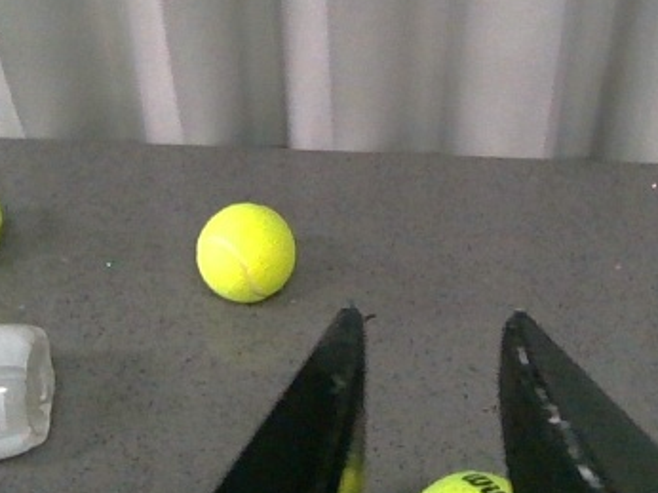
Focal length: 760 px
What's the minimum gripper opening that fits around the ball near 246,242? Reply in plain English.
A grasp on the ball near 246,242 requires a jaw opening of about 6.5 cm.
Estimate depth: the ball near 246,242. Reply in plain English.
The ball near 246,242 appears at a camera distance of 49.4 cm.
